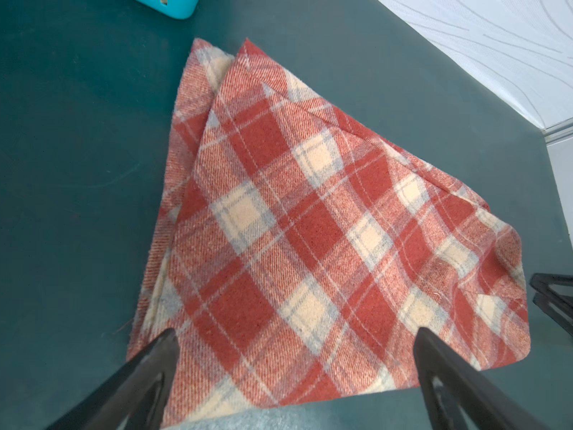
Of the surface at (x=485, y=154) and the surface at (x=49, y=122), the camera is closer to the surface at (x=49, y=122).
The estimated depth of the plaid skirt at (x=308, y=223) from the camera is 22.2 cm.
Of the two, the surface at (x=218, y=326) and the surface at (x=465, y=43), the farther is the surface at (x=465, y=43).
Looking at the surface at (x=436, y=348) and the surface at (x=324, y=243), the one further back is the surface at (x=324, y=243).
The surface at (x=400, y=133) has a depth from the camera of 32.4 cm.
